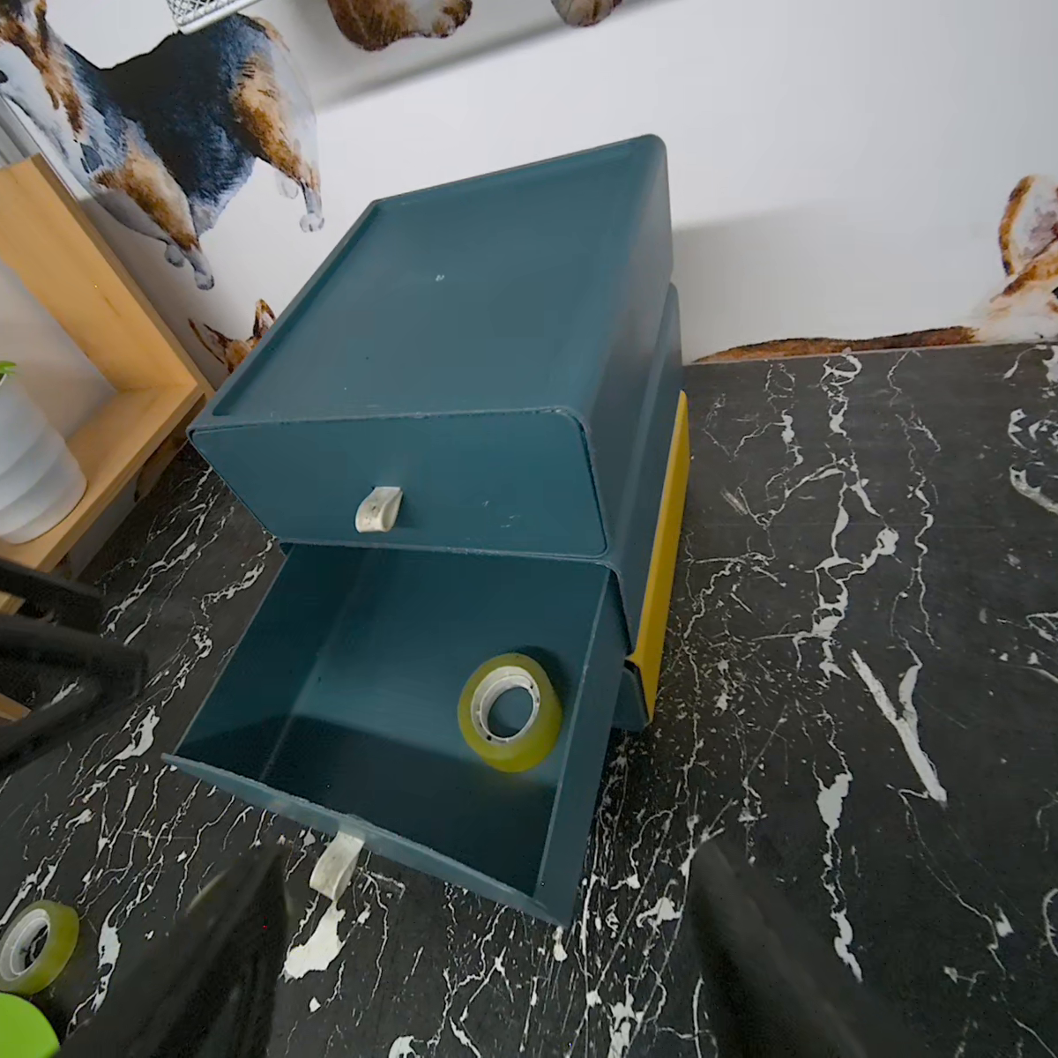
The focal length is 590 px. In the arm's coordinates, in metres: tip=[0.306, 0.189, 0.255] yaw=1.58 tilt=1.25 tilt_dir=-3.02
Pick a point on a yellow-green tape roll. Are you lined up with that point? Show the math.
Yellow-green tape roll: at (512, 670)
Where the gripper would land if lowered straight down: (665, 1051)
Offset right in the picture ≈ -0.039 m
Offset up in the picture ≈ 0.129 m
Picture right, in the arm's axes = (cos(yaw), sin(yaw)) = (cos(1.58), sin(1.58)) = (-0.009, 1.000)
Picture up, in the arm's axes = (-sin(yaw), cos(yaw)) = (-1.000, -0.009)
Move = offset right × picture right + offset up × picture up = -0.039 × (-0.009, 1.000) + 0.129 × (-1.000, -0.009) = (-0.129, -0.040) m
Goal = tip + move = (0.306, 0.189) + (-0.129, -0.040) = (0.177, 0.149) m
Length of the move = √((-0.129)² + (-0.040)²) = 0.135 m
Lined up (within 0.02 m)? 0.135 ≥ 0.02, so no
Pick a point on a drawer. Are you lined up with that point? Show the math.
Drawer: at (324, 725)
Where the gripper would land if lowered straight down: (665, 1051)
Offset right in the picture ≈ -0.153 m
Offset up in the picture ≈ 0.127 m
Picture right, in the arm's axes = (cos(yaw), sin(yaw)) = (cos(1.58), sin(1.58)) = (-0.009, 1.000)
Picture up, in the arm's axes = (-sin(yaw), cos(yaw)) = (-1.000, -0.009)
Move = offset right × picture right + offset up × picture up = -0.153 × (-0.009, 1.000) + 0.127 × (-1.000, -0.009) = (-0.126, -0.154) m
Goal = tip + move = (0.306, 0.189) + (-0.126, -0.154) = (0.180, 0.035) m
Length of the move = √((-0.126)² + (-0.154)²) = 0.199 m
Lined up (within 0.02 m)? 0.199 ≥ 0.02, so no
